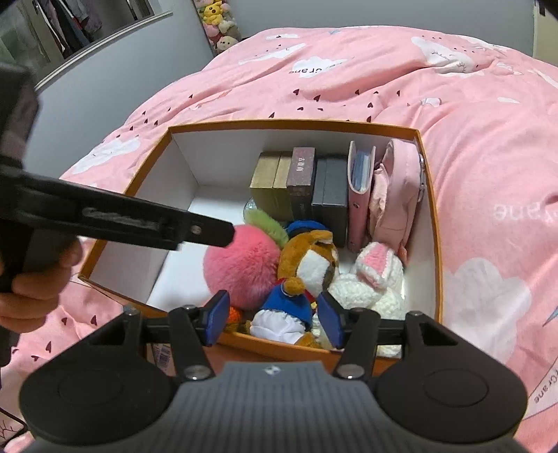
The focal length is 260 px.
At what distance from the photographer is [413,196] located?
7.68 inches

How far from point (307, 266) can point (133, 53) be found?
5.930ft

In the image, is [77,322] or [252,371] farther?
[77,322]

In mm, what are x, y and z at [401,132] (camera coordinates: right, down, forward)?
(124, -102, 223)

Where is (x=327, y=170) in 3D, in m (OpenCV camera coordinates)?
(0.052, -0.066, 0.257)

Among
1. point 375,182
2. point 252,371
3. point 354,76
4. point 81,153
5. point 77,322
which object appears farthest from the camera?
point 81,153

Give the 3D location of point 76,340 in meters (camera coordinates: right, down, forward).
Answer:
(-0.255, 0.134, 0.240)

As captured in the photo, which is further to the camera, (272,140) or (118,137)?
(118,137)

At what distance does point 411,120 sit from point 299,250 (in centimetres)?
28.9

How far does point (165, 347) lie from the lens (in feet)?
0.80

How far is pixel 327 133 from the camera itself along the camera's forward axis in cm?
25.2

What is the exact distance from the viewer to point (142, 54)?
1242 millimetres

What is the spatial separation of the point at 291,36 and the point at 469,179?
3.468ft

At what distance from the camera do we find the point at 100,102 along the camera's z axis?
1130mm

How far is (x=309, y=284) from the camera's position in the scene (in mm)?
212

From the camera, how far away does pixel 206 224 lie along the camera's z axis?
0.16 m

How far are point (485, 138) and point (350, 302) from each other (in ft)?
0.79

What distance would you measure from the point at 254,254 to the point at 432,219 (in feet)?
0.49

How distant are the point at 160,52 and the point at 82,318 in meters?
1.86

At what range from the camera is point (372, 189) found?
0.23 metres

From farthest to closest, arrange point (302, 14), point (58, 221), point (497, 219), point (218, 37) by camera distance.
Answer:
point (218, 37)
point (302, 14)
point (497, 219)
point (58, 221)

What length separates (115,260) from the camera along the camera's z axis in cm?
23.9

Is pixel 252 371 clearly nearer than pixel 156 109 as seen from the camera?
Yes
